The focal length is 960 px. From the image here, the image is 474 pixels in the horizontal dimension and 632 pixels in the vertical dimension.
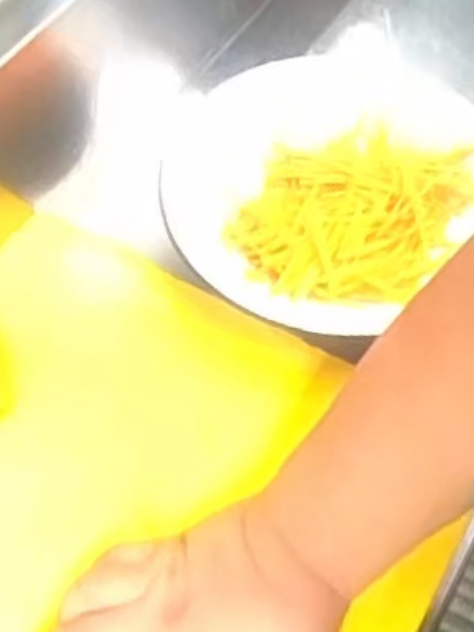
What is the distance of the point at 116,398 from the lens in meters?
0.58

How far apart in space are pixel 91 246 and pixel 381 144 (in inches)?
9.12

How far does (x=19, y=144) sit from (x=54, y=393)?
352 mm

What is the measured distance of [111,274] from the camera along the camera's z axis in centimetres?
61.6

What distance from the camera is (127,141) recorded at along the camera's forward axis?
0.86 meters

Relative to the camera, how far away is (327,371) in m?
0.60

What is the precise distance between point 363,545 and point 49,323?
24.4 cm

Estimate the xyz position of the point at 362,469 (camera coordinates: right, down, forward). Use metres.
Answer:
(0.058, 0.071, 0.436)

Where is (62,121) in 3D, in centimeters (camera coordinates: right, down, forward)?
(-15.1, -17.0, 85.2)

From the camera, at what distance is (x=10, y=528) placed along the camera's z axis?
0.55 m

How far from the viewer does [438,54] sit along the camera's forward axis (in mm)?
800

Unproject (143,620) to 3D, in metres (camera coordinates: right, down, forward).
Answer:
(-0.045, 0.149, 0.475)

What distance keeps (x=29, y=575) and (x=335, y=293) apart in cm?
26.1

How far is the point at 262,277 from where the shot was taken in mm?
640

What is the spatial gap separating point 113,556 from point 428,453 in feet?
0.59

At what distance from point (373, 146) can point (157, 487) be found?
11.86 inches

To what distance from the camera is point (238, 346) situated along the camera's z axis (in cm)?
61.0

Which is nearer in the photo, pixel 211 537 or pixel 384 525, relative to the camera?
pixel 384 525

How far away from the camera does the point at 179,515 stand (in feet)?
1.86
